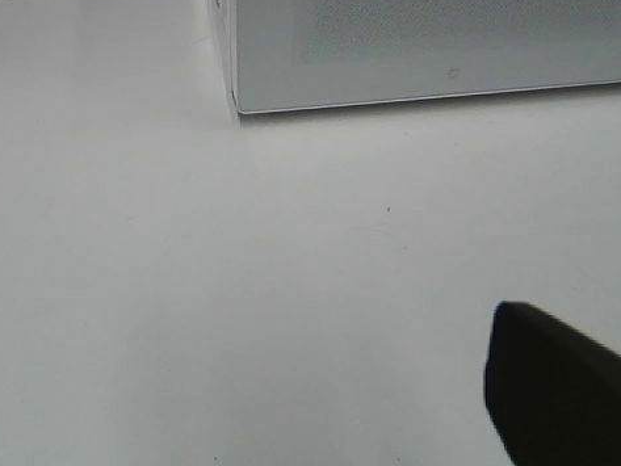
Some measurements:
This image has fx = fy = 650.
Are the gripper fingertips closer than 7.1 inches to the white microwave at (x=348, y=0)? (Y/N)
N
